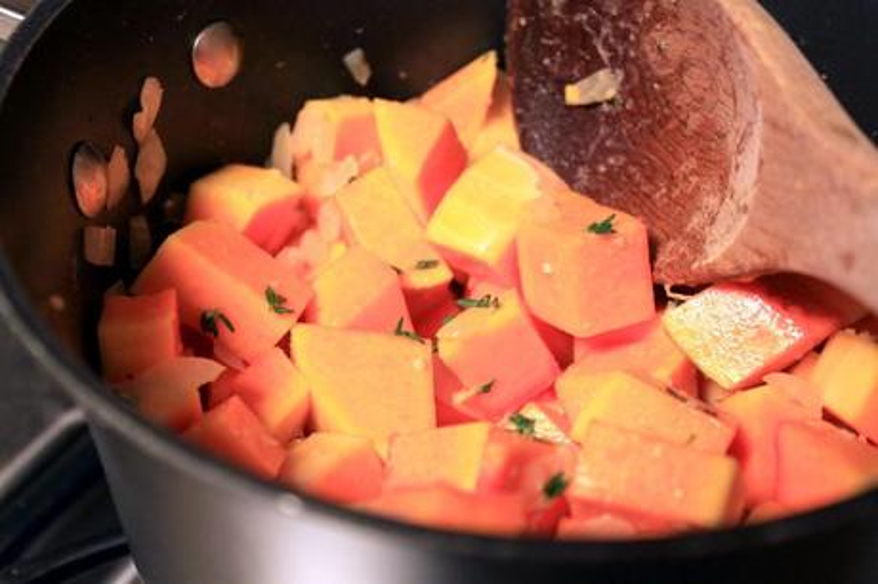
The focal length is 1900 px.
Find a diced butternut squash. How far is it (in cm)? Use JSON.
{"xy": [756, 327], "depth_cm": 32.6}
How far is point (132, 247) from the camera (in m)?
0.336
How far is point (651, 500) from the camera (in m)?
0.273
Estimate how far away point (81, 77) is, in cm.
31.1
